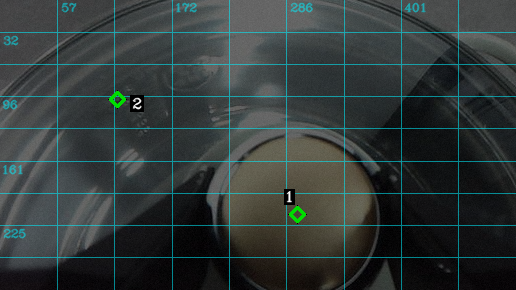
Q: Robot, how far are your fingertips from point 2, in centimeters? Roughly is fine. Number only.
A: 11
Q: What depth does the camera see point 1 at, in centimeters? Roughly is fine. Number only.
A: 11
